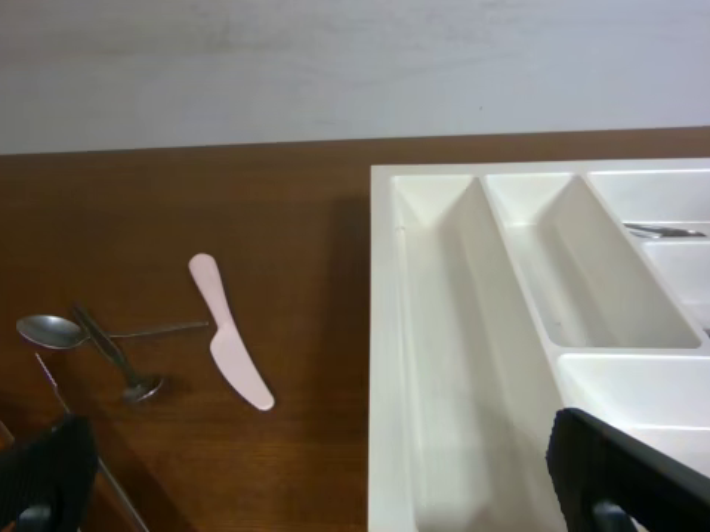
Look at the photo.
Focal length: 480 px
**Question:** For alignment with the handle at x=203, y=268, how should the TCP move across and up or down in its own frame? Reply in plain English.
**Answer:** The alignment correction needed for the handle at x=203, y=268 in the tool frame is 4.1 inches left and 4.2 inches down.

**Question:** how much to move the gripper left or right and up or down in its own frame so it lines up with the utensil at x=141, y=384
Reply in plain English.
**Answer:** It's 4.6 inches left and 5.1 inches down in the gripper's frame.

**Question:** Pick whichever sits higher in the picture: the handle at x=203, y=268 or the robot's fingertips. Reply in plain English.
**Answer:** In the picture, the handle at x=203, y=268 appears higher than the robot's fingertips.

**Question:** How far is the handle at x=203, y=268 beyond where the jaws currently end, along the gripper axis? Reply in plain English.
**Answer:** Something like 11.4 inches.

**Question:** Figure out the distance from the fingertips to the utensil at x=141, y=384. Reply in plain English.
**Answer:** roughly 9.6 inches

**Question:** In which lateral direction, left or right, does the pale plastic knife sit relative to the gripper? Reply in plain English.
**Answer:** Left, as far as I can tell.

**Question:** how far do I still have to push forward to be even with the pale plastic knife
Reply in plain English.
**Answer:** Roughly 7.6 inches ahead of the tips.

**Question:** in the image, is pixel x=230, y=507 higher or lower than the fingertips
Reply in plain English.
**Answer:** Pixel x=230, y=507 is lower in the image.

